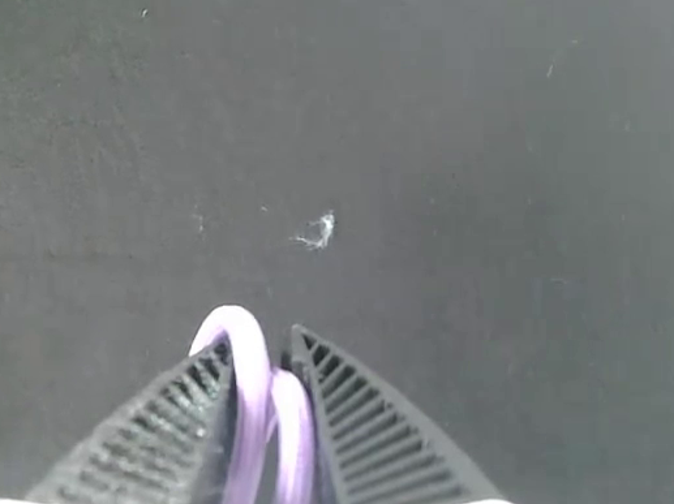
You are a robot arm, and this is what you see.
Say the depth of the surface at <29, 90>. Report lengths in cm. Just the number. 26.5
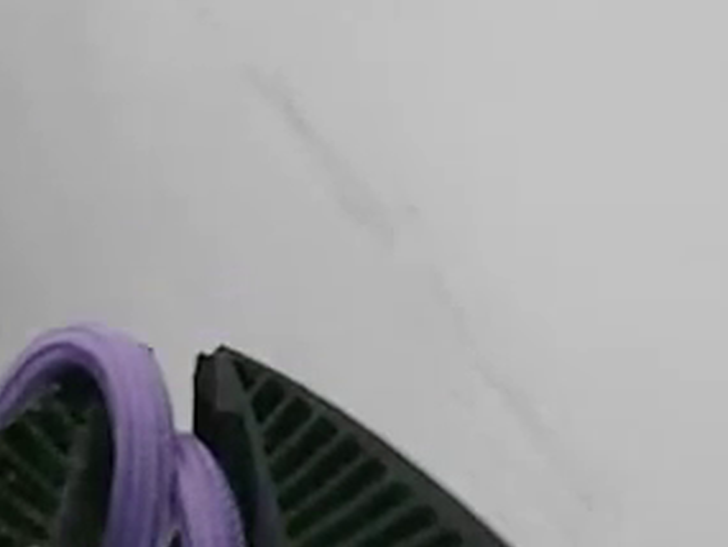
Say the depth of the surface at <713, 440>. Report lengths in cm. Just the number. 48.0
